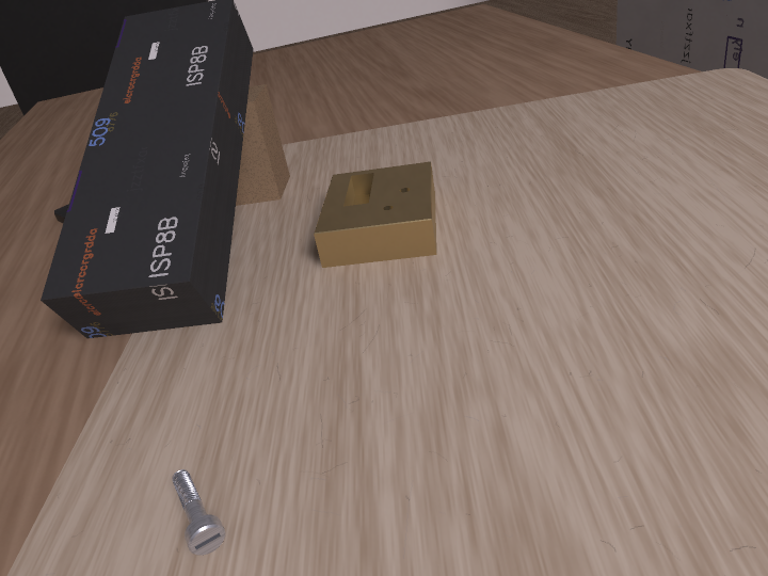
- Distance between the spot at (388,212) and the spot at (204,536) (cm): 18.7
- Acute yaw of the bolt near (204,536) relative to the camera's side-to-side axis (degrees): 59
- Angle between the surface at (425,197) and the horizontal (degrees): 1
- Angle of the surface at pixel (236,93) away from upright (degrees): 0
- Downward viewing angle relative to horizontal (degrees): 32
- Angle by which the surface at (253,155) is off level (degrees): 90
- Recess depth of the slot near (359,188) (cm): 1.3
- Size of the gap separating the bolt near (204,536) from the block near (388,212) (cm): 14.2
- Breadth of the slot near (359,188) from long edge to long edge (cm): 1.4
